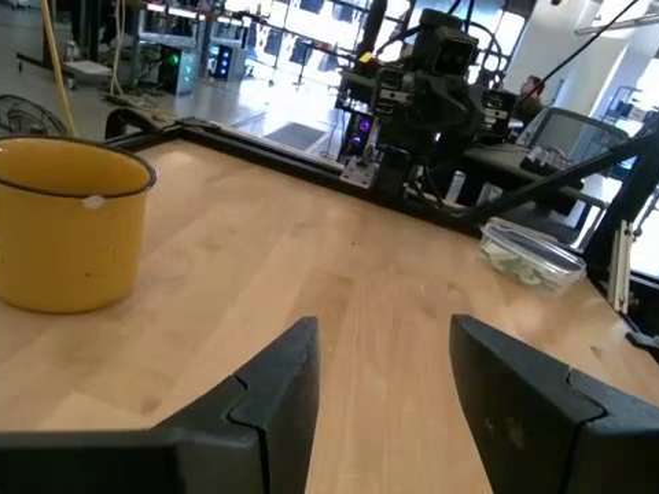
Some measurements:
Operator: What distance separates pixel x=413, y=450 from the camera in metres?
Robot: Roughly 0.30 m
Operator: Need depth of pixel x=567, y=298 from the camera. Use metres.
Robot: Roughly 0.62 m
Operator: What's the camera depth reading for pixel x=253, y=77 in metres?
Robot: Roughly 5.33 m
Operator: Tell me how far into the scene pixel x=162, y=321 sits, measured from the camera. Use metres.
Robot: Roughly 0.35 m
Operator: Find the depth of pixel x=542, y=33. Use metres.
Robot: Roughly 4.21 m
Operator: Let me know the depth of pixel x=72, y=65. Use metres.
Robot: Roughly 4.24 m
